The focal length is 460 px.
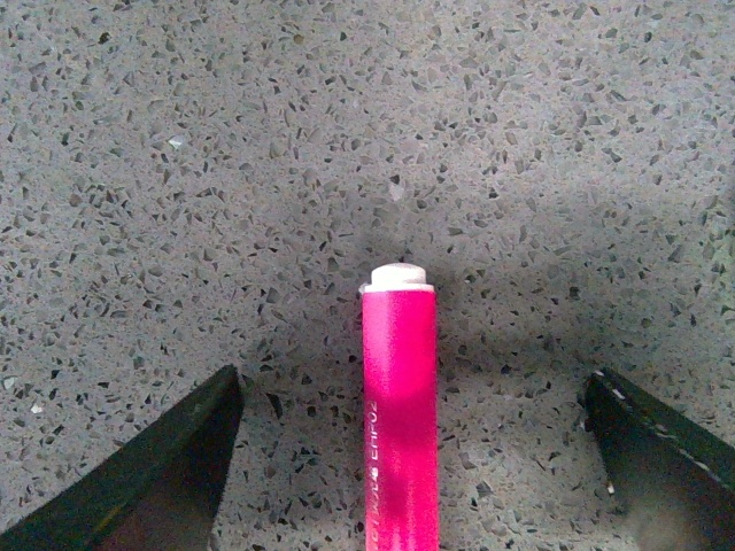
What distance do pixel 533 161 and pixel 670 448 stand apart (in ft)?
0.21

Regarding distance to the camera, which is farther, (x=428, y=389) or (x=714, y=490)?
(x=428, y=389)

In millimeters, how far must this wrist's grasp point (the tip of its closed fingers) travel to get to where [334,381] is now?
15

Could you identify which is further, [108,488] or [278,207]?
[278,207]

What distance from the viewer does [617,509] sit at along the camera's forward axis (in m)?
0.10

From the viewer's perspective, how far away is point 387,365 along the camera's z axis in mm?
90

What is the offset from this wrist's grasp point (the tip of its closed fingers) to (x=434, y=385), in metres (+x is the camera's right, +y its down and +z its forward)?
(0.006, -0.001, -0.007)

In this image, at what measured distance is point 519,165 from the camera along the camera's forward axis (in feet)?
0.34

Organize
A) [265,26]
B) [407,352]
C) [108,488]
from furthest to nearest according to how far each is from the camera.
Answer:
[265,26], [407,352], [108,488]

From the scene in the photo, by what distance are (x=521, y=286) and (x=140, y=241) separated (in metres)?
0.09

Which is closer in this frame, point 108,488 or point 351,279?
point 108,488

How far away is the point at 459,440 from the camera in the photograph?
9.9 cm

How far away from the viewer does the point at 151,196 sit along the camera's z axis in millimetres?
107

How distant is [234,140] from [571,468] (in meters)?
0.11

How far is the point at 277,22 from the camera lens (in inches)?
4.33

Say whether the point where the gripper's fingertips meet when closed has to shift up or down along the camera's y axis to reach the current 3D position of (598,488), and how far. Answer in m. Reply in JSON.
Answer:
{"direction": "down", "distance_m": 0.022}

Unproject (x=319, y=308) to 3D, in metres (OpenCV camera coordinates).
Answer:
(-0.011, 0.006, 0.103)

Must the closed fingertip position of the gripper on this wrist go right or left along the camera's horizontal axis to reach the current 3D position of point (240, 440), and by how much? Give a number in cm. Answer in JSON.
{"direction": "left", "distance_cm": 3.6}

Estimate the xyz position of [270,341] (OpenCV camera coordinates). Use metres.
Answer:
(-0.022, 0.014, 0.103)

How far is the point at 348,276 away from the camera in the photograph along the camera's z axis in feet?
0.34

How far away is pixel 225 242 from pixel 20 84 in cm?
6.6

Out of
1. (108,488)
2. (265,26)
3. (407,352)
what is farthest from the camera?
(265,26)

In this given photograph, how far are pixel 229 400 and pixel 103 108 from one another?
0.253ft

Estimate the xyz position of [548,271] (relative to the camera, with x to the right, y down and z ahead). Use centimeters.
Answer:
(4.0, -0.2, 10.2)

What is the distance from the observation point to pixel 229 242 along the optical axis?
0.346 feet

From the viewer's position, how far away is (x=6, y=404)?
10.4 centimetres

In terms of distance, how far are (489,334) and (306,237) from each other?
47 mm
